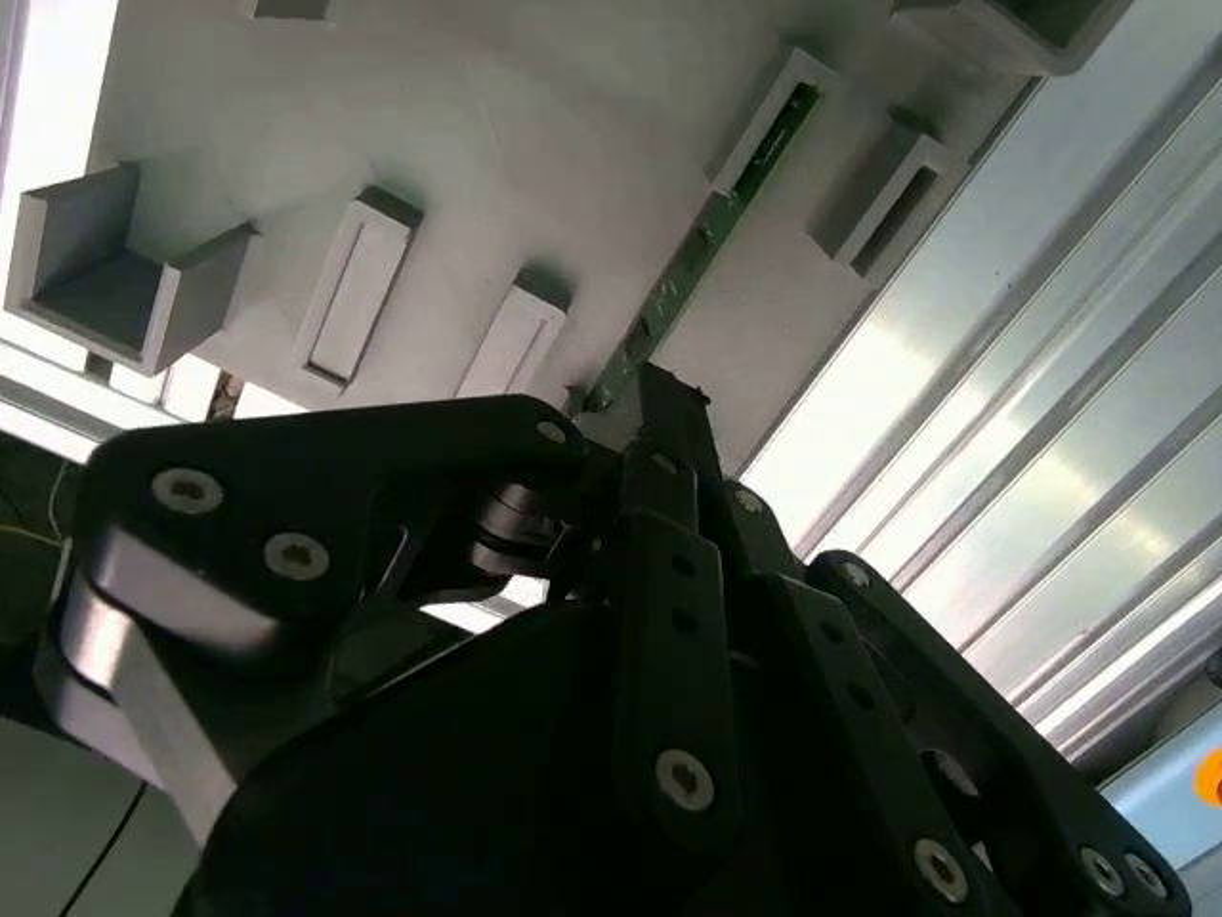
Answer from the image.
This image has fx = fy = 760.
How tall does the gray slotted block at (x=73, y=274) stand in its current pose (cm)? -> It's 3.6 cm tall.
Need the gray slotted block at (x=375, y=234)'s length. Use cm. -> About 5.8 cm, I think.
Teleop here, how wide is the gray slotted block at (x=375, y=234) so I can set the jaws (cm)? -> 1.8 cm, roughly.
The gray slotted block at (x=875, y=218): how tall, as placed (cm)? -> It stands 2.8 cm high.
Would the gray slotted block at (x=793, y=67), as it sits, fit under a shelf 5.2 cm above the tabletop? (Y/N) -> Y.
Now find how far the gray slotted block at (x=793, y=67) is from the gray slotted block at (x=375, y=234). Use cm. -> Looks like 11.3 cm.
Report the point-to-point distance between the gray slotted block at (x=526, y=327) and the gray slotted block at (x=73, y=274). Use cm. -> Roughly 12.0 cm in a straight line.
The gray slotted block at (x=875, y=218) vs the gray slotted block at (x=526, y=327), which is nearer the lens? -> Should be the gray slotted block at (x=875, y=218).
